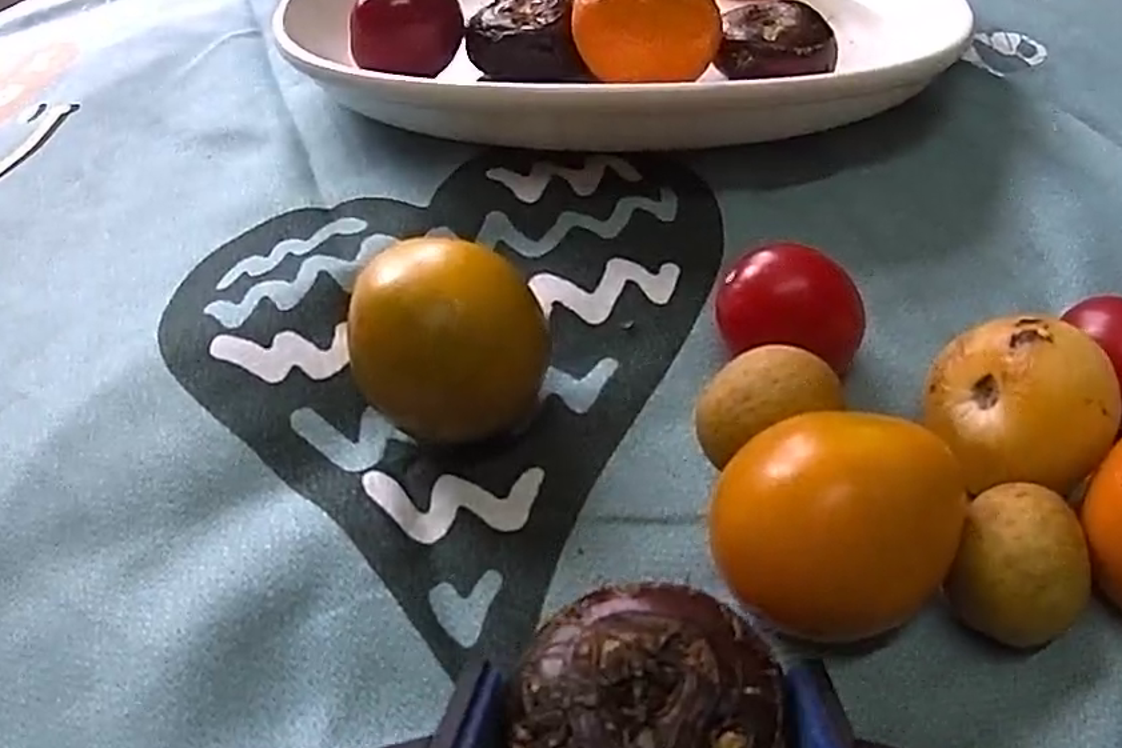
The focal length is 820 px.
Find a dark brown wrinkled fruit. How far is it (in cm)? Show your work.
Location: (643, 704)
Endpoints: (508, 739), (783, 722)
Size in the image = √((783 − 508)² + (739 − 722)²) = 276 px
Real size ≈ 3.8 cm
Distance from the camera = focal length × real size ÷ size in the image = 820 × 3.8 ÷ 276 = 11.3 cm
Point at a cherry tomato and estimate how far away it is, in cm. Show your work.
Location: (785, 295)
Endpoints: (717, 291), (865, 318)
Size in the image = √((865 − 717)² + (318 − 291)²) = 150 px
Real size ≈ 3.1 cm
Distance from the camera = focal length × real size ÷ size in the image = 820 × 3.1 ÷ 150 = 16.9 cm
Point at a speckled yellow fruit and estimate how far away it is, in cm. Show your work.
Location: (762, 386)
Endpoints: (695, 429), (824, 364)
Size in the image = √((824 − 695)² + (429 − 364)²) = 144 px
Real size ≈ 2.7 cm
Distance from the camera = focal length × real size ÷ size in the image = 820 × 2.7 ÷ 144 = 15.4 cm
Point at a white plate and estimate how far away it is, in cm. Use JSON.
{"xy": [903, 24], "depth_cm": 27.2}
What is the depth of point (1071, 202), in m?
0.202
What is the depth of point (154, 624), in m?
0.126
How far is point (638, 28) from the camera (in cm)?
21.3
